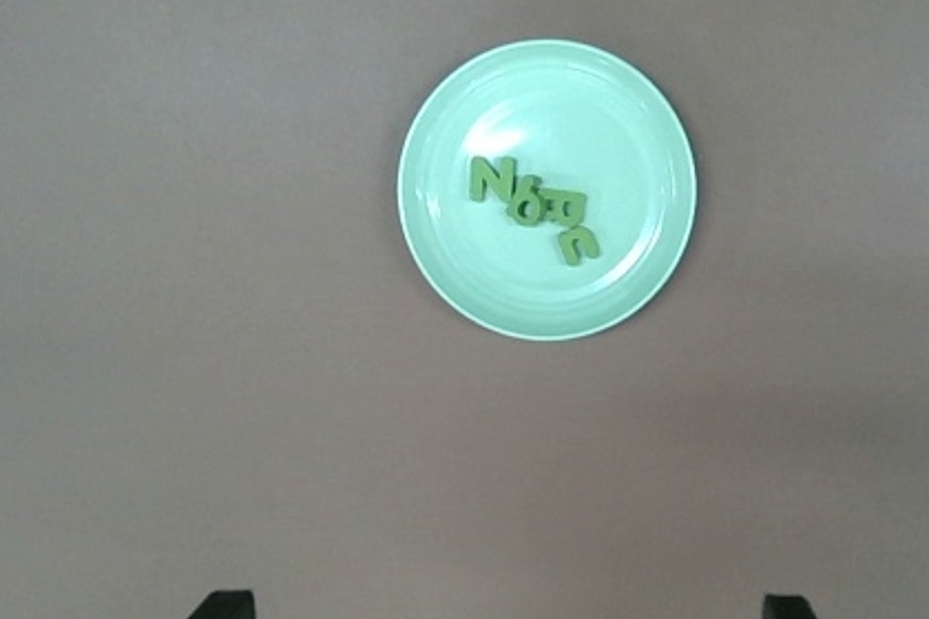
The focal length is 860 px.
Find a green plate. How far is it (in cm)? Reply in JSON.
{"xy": [547, 122], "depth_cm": 58.4}
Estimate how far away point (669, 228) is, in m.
0.582
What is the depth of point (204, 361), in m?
0.627
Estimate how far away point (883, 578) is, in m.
0.641
